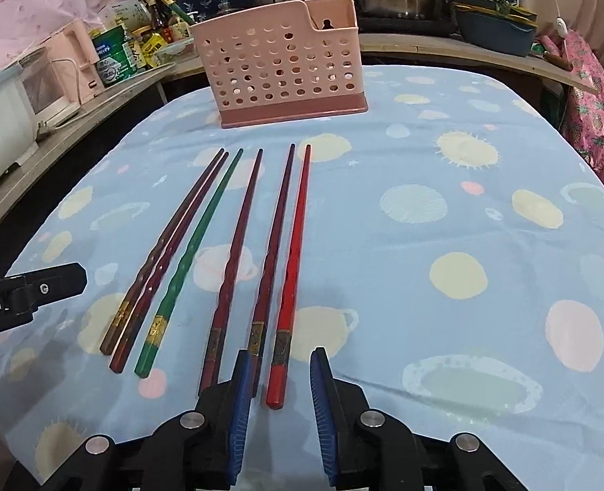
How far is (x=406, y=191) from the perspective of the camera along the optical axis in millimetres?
228

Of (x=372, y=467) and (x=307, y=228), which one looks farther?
(x=307, y=228)

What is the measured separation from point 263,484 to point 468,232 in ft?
0.618

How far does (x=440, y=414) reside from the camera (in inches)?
4.54

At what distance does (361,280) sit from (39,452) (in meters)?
0.237

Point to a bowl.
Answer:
[496, 27]

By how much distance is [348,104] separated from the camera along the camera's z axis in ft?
1.137

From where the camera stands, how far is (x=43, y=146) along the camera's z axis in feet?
1.359

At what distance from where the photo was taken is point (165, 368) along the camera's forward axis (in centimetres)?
15.3

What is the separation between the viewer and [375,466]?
0.060 m

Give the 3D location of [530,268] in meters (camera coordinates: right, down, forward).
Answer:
(0.144, 0.009, 0.160)

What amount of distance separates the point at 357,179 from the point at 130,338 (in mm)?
203

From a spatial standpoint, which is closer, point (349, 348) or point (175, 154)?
point (349, 348)

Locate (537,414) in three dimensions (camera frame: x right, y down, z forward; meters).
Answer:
(0.115, 0.075, 0.102)

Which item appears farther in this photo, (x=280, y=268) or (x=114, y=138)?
(x=114, y=138)

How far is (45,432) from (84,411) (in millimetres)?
40

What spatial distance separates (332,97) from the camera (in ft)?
1.117

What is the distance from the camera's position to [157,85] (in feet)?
2.178
